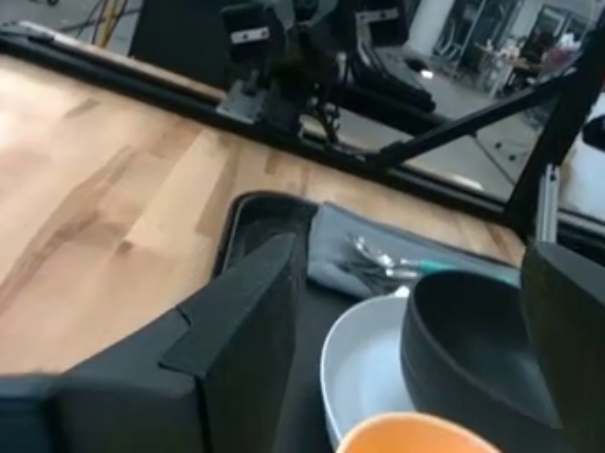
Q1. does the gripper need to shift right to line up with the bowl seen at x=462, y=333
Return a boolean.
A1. true

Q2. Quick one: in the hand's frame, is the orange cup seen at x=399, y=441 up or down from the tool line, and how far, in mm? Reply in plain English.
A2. Go 128 millimeters down.

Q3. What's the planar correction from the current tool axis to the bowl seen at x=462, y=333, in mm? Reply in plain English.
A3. Move 64 millimeters right and 204 millimeters down.

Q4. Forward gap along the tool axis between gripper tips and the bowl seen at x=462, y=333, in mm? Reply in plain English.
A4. Estimated 250 millimeters.

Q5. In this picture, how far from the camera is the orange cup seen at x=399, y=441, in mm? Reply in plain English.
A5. 226 millimeters or so.

